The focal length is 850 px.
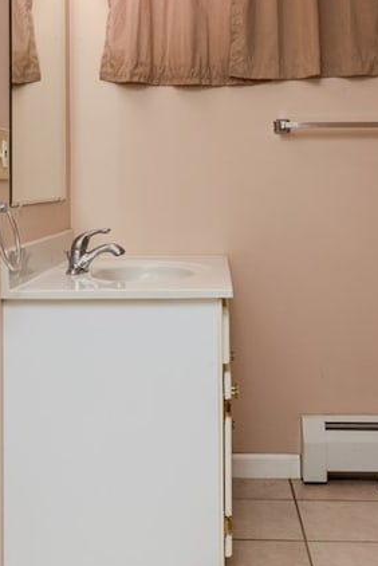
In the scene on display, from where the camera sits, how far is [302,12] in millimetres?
2880

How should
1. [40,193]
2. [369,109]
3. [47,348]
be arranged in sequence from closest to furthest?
[47,348] < [40,193] < [369,109]

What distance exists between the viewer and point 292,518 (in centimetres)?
277

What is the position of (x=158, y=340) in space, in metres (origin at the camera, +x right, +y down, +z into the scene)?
(-0.07, 0.13, 2.09)

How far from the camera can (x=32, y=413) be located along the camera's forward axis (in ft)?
6.94

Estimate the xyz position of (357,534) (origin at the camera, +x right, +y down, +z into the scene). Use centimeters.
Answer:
(49, 72, 263)

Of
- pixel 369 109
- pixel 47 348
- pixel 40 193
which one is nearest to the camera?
pixel 47 348

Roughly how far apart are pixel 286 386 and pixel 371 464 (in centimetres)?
38

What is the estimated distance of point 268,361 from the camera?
10.2ft

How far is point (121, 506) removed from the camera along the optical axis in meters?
2.14

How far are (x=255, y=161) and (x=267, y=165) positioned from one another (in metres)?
0.05

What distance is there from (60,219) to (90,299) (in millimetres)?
845

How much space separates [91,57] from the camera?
9.76ft

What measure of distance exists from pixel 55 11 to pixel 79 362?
1.21m

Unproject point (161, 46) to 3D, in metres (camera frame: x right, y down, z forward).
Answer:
(-0.10, -0.83, 2.93)

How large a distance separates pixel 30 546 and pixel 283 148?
158cm

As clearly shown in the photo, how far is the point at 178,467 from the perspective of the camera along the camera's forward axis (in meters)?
2.13

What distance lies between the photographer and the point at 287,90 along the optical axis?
2977mm

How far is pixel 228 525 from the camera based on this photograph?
7.27 feet

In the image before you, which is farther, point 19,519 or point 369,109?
point 369,109

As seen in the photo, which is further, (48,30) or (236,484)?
(236,484)

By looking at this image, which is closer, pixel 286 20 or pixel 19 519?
pixel 19 519

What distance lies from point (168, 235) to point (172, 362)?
1013 mm
